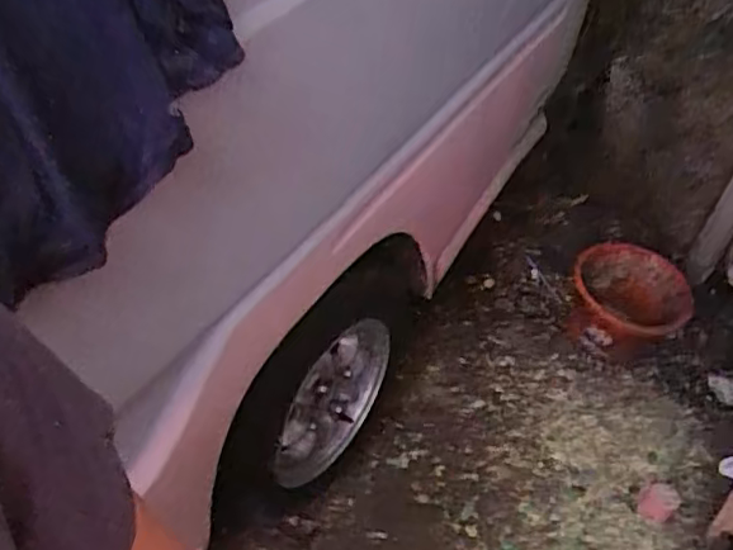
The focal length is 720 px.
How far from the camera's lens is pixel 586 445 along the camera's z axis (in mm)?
1556

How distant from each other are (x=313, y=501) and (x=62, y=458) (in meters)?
1.154

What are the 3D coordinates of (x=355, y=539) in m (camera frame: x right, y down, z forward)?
(-0.021, 0.506, 1.381)

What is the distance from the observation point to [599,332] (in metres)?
1.683

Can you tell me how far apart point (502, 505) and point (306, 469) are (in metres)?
0.449

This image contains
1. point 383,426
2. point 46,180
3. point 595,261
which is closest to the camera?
point 46,180

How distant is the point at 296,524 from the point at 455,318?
629mm

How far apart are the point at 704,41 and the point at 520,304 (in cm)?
72.7

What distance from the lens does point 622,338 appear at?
1.669 metres

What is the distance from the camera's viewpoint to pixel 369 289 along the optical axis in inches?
59.57

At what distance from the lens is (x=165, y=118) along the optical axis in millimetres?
600

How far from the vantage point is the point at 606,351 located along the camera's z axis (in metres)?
1.678

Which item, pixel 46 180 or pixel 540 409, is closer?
pixel 46 180

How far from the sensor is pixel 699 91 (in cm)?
171.4

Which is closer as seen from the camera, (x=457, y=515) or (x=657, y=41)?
(x=457, y=515)

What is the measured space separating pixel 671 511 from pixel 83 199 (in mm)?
1332

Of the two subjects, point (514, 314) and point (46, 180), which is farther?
point (514, 314)

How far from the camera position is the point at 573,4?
133.5cm

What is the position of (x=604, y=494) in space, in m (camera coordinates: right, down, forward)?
(0.484, 0.447, 1.468)

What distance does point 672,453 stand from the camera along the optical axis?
61.32 inches

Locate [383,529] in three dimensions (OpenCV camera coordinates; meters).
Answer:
(0.033, 0.491, 1.393)

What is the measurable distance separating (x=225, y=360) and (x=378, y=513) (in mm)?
513

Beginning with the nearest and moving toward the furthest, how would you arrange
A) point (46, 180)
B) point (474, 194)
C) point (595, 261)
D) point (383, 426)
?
point (46, 180) → point (474, 194) → point (383, 426) → point (595, 261)
